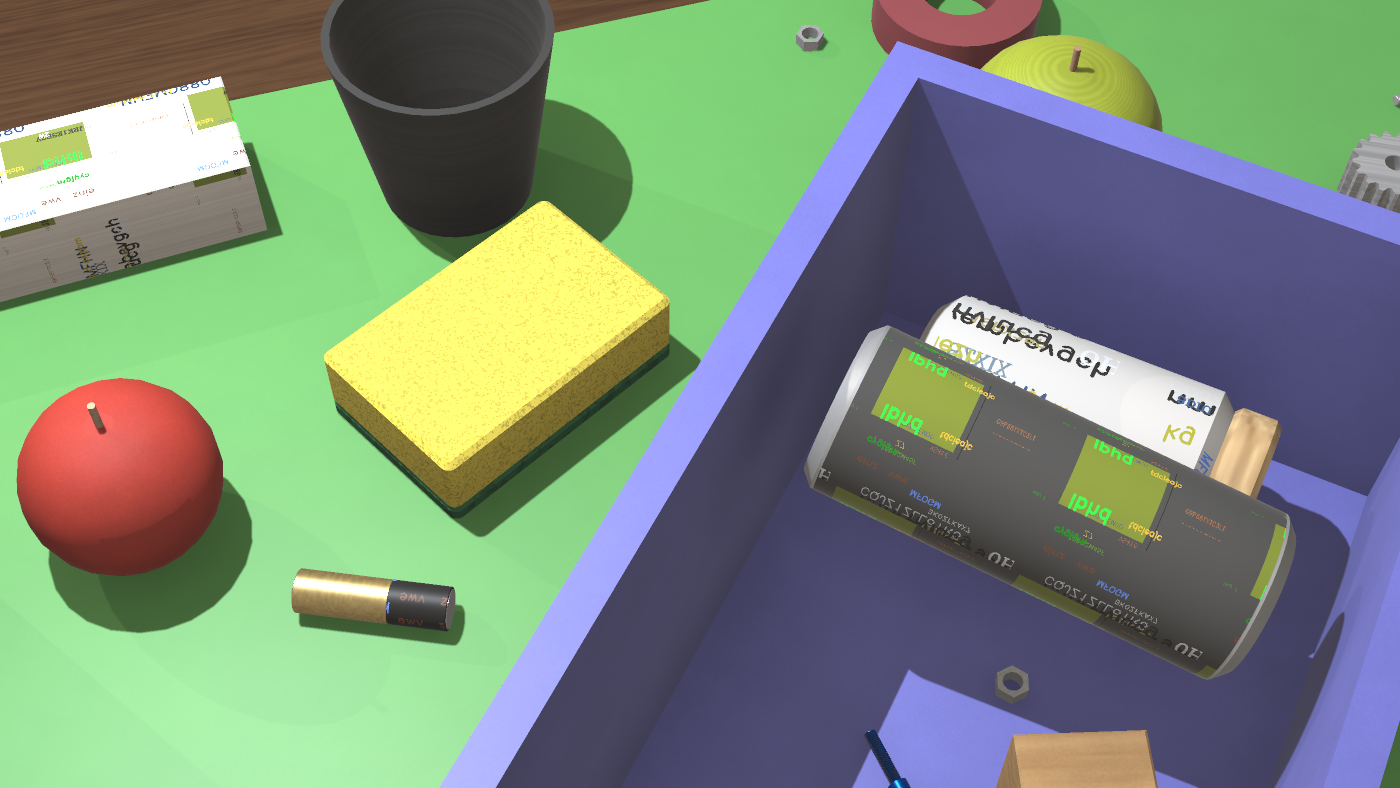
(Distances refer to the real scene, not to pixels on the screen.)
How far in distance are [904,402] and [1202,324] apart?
0.440ft

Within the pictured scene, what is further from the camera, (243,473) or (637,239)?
(637,239)

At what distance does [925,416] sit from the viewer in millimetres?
535

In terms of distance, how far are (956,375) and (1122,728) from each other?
0.132 m

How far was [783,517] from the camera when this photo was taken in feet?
2.082

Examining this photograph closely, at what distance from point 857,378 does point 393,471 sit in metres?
0.187

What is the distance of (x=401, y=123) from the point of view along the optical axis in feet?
2.116

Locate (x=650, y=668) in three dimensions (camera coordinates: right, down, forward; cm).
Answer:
(-1.4, 8.0, 55.5)

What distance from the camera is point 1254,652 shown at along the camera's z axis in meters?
0.607

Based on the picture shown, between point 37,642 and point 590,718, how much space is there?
0.674 feet

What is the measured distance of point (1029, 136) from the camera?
58.8cm

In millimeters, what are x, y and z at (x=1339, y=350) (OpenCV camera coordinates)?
(200, -14, 597)

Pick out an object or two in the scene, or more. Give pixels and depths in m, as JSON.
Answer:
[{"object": "bolt", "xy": [885, 761], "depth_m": 0.579}]

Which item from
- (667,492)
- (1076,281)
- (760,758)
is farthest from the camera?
(1076,281)

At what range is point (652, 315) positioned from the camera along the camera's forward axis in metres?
0.649

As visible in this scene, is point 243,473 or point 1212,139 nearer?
point 243,473

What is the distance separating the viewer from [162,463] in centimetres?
58.7

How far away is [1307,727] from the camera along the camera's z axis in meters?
0.541
